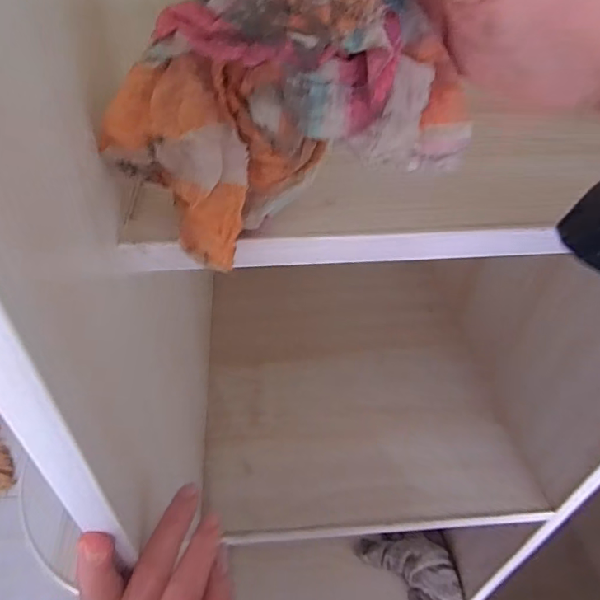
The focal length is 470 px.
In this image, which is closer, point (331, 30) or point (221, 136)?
point (331, 30)

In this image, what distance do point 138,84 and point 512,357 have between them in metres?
0.59

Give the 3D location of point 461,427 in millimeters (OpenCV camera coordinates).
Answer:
(205, 161, 640)

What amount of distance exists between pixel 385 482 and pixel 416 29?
526 mm

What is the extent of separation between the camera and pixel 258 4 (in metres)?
0.15

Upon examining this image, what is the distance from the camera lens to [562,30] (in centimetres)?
13.1

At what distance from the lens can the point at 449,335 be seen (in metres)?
0.82

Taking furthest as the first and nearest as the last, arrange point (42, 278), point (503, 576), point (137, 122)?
1. point (503, 576)
2. point (137, 122)
3. point (42, 278)

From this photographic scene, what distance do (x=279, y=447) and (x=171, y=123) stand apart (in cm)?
50.2

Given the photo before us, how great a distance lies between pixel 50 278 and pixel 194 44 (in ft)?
0.33

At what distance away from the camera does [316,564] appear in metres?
0.94

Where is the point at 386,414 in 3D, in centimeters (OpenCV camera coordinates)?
(11.3, 14.8, 64.9)

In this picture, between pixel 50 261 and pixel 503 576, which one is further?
pixel 503 576

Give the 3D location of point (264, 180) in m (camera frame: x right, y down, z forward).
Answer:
(-0.017, -0.057, 0.221)

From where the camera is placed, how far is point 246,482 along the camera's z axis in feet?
1.89

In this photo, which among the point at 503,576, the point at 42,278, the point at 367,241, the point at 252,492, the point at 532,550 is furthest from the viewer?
the point at 503,576

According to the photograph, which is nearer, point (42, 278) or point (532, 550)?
point (42, 278)

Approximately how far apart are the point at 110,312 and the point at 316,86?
0.14 m

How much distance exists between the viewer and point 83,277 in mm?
188

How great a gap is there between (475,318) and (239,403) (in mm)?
374

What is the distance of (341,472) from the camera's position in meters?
0.60

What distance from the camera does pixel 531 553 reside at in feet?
2.13

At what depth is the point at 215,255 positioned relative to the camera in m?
0.21
